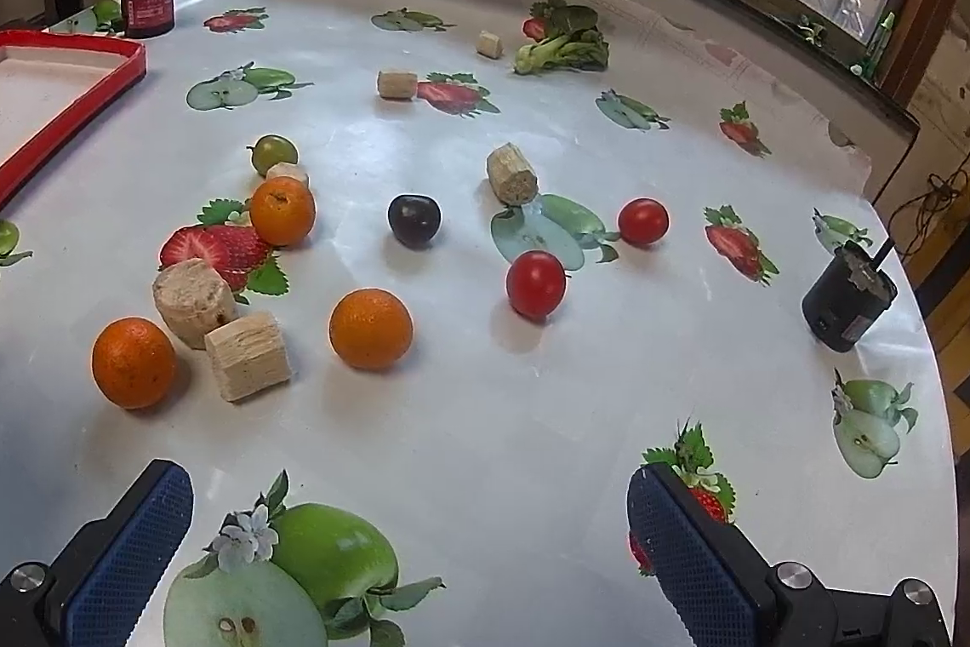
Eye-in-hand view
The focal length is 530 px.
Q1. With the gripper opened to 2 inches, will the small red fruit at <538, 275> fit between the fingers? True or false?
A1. true

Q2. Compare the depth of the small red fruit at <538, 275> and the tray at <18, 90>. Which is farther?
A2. the tray

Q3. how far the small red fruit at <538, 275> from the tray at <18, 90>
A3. 0.45 meters

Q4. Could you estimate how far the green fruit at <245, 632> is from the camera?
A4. 0.15 meters

